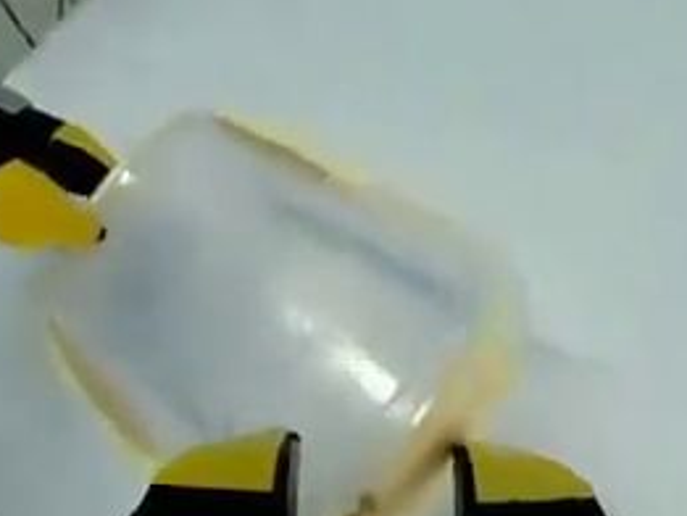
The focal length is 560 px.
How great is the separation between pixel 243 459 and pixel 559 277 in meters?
0.147

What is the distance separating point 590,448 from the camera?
0.550ft

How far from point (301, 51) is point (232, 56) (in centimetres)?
6.3

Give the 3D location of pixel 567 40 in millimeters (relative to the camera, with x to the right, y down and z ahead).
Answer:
(114, -109, 253)

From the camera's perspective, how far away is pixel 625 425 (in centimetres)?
16.6

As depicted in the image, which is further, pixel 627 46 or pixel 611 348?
pixel 627 46

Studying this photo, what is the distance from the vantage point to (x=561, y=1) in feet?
0.880

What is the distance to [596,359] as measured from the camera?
18.1 centimetres

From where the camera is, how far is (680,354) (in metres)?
0.167

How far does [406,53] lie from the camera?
29.7 centimetres

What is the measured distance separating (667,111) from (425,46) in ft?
0.461

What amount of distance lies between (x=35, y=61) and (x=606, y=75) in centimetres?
64.5

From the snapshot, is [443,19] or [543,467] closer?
[543,467]

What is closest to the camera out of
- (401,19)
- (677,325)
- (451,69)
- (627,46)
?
(677,325)

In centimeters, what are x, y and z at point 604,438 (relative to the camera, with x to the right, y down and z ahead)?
(8.6, 6.3, 16.7)

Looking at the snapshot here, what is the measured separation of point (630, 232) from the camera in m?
0.196

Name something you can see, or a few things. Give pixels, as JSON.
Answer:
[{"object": "container", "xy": [272, 296]}, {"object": "thin yellow latch", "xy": [419, 446]}]

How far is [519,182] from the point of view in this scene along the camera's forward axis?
228 millimetres
